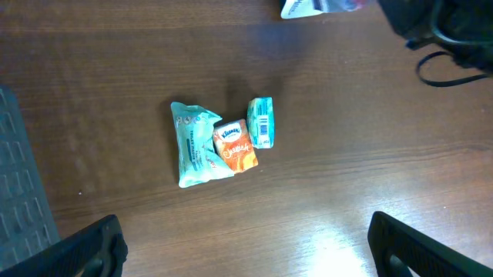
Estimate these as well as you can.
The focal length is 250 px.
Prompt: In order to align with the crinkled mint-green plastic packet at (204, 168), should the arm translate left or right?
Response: left

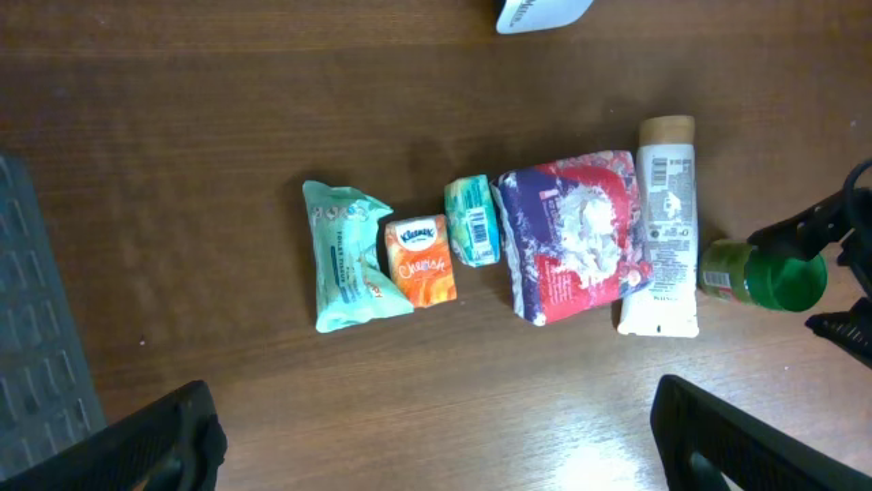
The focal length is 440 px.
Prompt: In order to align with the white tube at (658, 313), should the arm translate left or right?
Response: right

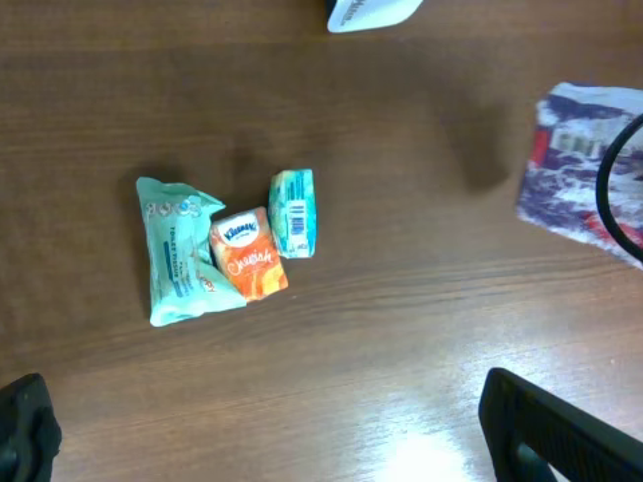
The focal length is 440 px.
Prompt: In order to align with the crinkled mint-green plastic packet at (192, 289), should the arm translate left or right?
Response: left

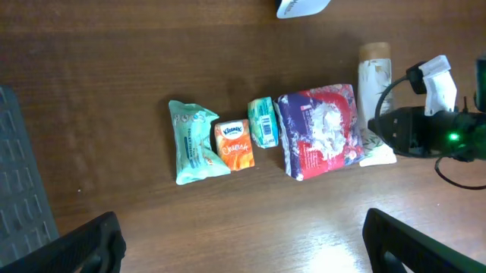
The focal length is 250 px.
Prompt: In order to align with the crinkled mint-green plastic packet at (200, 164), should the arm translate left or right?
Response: left

